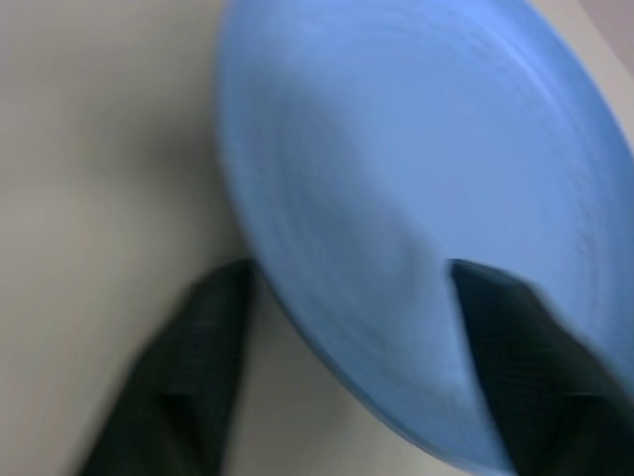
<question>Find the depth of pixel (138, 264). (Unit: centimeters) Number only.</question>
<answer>8.6</answer>
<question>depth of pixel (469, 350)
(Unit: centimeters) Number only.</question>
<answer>9.3</answer>
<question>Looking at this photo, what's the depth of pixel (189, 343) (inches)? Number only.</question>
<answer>2.7</answer>
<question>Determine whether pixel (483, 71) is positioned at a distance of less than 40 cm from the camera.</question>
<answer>Yes</answer>
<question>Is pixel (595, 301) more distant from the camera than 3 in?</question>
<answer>Yes</answer>
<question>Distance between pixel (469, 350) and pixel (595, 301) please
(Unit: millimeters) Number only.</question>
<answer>113</answer>
